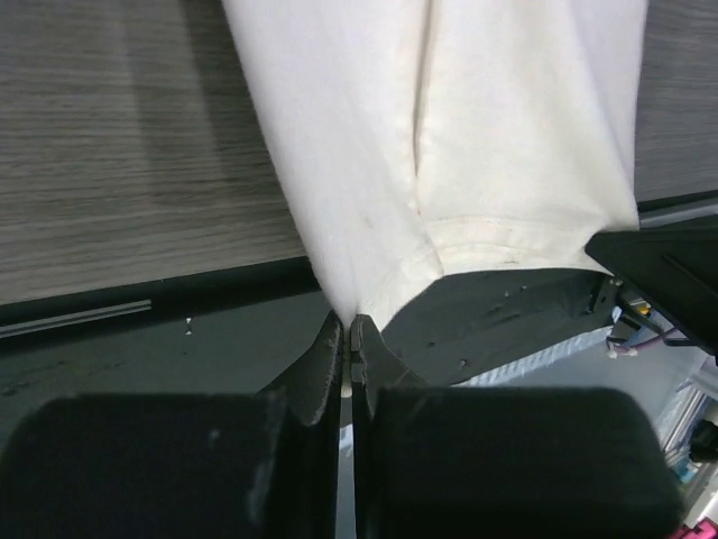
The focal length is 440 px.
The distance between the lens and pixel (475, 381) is 34.0 centimeters.
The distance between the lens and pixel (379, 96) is 18.3 centimeters.
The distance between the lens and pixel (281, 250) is 20.6 centimeters.
